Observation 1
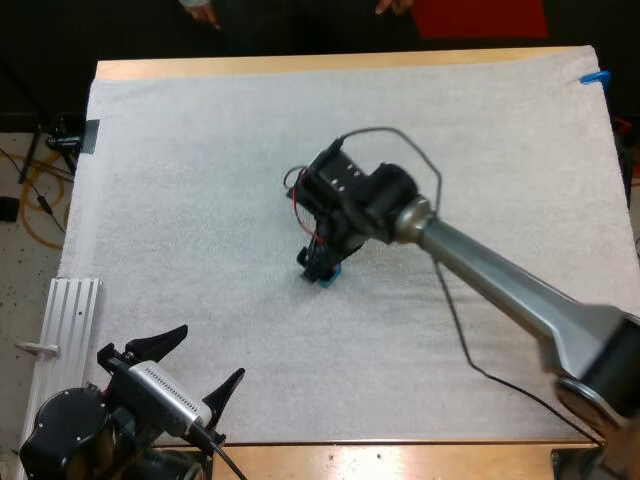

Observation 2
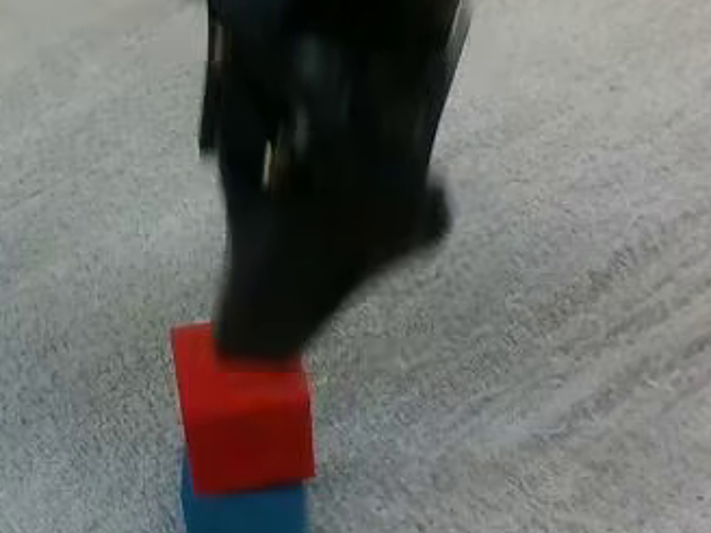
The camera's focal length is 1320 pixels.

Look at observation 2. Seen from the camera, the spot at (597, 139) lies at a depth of twenty-three inches.
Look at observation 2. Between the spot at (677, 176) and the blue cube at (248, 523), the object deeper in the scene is the spot at (677, 176).
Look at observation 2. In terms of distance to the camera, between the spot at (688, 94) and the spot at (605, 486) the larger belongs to the spot at (688, 94).
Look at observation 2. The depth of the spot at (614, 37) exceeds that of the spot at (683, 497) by eight inches.
